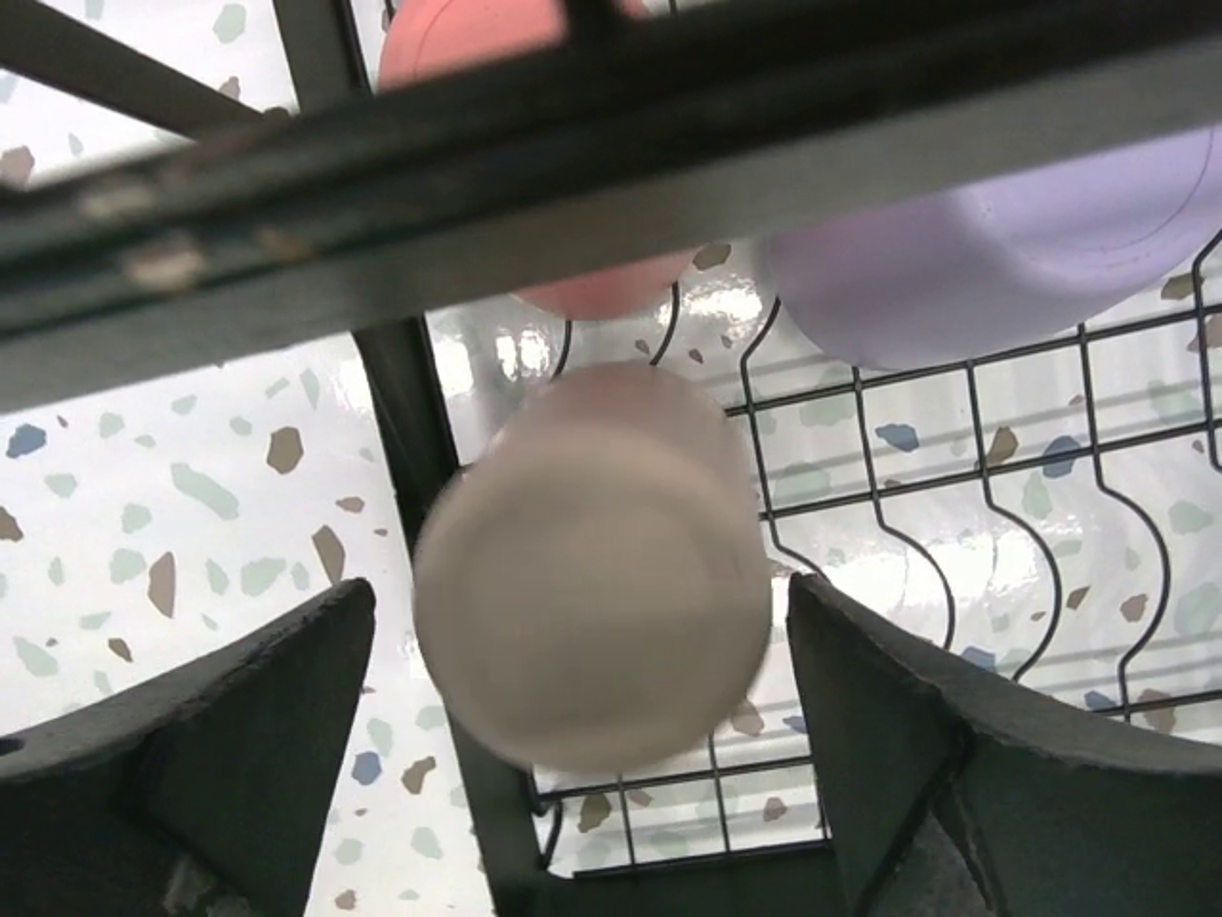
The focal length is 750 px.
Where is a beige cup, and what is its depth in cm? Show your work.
Location: (596, 593)
Opposite edges: (415, 608), (761, 537)
Span in the image = √((761 − 415)² + (608 − 537)²) = 353 px
Physical span ≈ 5.7 cm
Depth = focal length × physical span / span in the image = 750 × 5.7 / 353 = 12.1 cm
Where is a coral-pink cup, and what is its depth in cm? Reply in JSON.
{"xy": [440, 37], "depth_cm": 13.1}
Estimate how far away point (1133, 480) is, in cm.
25.9
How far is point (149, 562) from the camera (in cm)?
30.1
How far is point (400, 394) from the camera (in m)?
0.216
